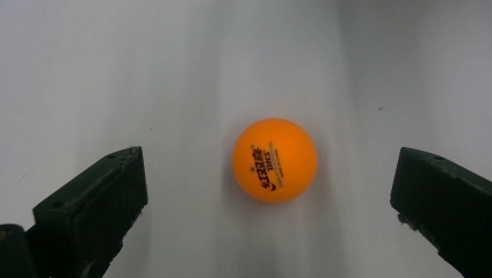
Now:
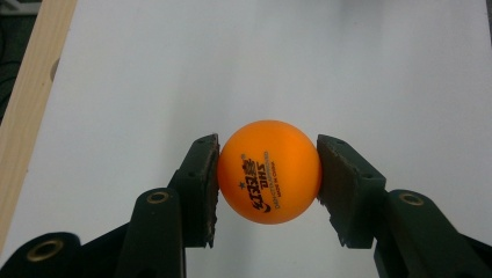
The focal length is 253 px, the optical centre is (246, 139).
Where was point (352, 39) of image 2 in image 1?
[380, 145]
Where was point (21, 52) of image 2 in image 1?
out of view
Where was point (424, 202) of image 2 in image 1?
on the gripper
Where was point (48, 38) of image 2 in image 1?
out of view
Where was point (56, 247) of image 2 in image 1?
on the gripper
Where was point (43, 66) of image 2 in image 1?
out of view
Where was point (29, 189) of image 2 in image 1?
out of view
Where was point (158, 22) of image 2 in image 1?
[9, 124]
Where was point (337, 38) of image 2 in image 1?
[350, 144]
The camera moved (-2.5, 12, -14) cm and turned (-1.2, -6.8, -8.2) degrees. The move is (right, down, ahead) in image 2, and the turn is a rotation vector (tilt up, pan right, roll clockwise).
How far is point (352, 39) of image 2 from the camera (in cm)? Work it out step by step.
Same point in image 1: (380, 145)
Lens distortion: small
Without the rotation = (380, 145) rotated by (1.2, 6.8, 8.2) degrees = (419, 163)
Parallax in y = 163 - 39 = 124 px
Pixels from centre = 163 - 139 = 24 px
Depth = (focal length · move down - pixels from centre · move ahead) / parallax = (253 · 12 - 24 · (-14)) / 124 = (3036 - (-336)) / 124 = 3372 / 124 = 27.2 cm
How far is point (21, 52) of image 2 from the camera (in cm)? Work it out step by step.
Same point in image 1: out of view, so can't triangulate
Estimated depth ≈ 134.1 cm
